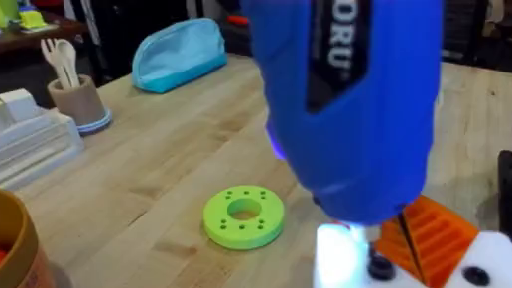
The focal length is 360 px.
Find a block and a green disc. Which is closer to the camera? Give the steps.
Block: at (23, 109), depth ≈ 45.8 cm
Green disc: at (241, 234), depth ≈ 36.9 cm
Comparison: 36.9 < 45.8
Closer: green disc
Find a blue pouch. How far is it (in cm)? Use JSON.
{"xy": [180, 54], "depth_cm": 68.7}
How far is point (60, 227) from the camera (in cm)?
39.0
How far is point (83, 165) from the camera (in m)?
0.48
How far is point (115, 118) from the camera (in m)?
0.58
